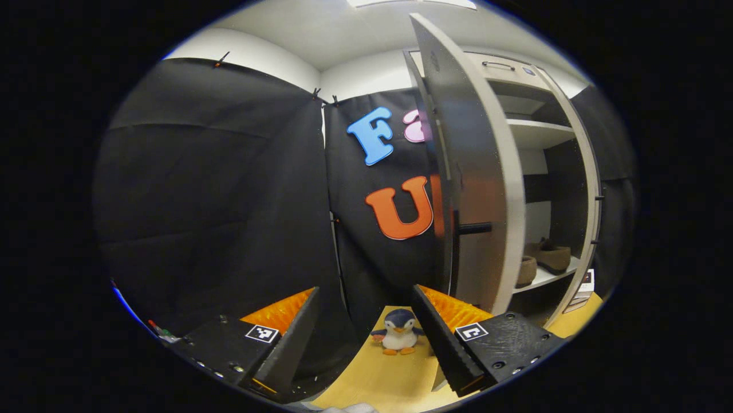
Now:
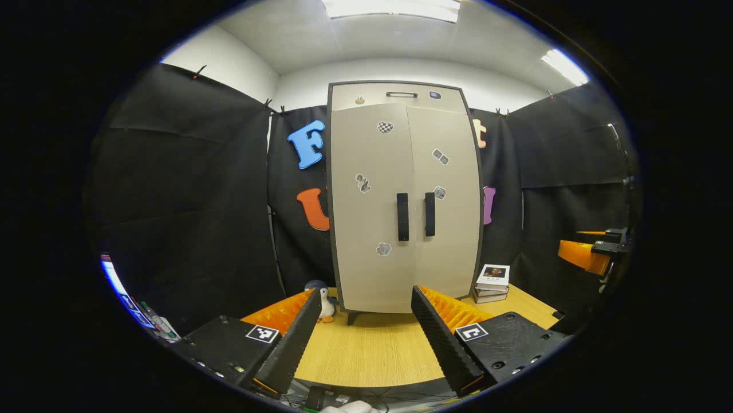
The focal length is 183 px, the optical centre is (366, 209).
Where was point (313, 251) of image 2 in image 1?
[387, 266]
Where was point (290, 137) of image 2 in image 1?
[349, 129]
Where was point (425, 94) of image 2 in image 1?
[520, 69]
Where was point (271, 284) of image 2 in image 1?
[333, 307]
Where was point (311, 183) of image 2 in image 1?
[384, 181]
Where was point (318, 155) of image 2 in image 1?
[389, 147]
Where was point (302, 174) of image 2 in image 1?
[371, 172]
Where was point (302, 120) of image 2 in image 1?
[362, 109]
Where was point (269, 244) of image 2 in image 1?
[332, 258]
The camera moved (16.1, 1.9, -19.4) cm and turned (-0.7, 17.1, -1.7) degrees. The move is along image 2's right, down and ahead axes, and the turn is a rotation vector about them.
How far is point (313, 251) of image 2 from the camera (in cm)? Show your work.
In image 1: (387, 266)
Lens distortion: too large to triangulate
Depth ≈ 112.1 cm
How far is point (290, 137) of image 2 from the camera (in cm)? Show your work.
In image 1: (349, 129)
Lens distortion: too large to triangulate
Depth ≈ 105.0 cm
